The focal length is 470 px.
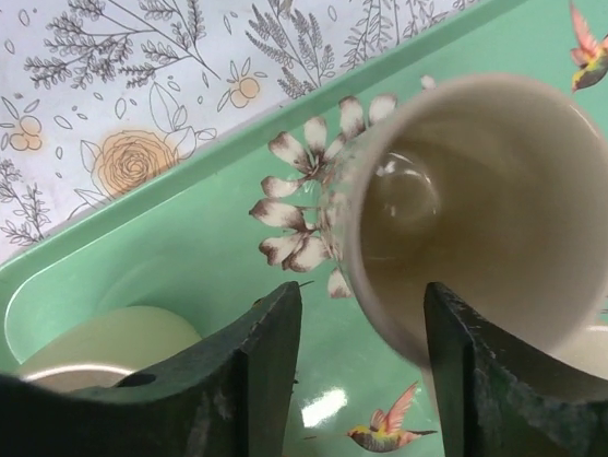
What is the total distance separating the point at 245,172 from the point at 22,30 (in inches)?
4.81

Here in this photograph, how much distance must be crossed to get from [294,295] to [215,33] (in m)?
0.18

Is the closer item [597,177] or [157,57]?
[597,177]

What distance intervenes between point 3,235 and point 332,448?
0.21 m

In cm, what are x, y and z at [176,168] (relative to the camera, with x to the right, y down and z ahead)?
(-6.5, -3.1, 25.5)

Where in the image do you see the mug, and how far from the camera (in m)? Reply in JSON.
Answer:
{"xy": [509, 184], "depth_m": 0.187}

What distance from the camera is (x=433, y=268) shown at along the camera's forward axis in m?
0.23

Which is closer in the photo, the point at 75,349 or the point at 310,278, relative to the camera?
the point at 75,349

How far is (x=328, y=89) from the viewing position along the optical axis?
0.852ft

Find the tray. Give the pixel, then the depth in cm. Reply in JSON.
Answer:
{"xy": [170, 238], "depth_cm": 26.0}

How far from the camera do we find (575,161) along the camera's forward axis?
14.9 cm

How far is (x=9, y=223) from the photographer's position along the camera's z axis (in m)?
0.25

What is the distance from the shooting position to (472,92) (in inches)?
5.57

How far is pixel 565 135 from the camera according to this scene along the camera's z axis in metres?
0.14

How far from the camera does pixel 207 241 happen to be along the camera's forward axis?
262 mm

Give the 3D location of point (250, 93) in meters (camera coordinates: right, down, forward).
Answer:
(-0.028, -0.072, 0.259)

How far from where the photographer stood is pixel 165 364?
0.09 metres

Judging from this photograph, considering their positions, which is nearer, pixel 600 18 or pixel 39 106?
pixel 39 106

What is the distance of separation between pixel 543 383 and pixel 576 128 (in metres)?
0.10
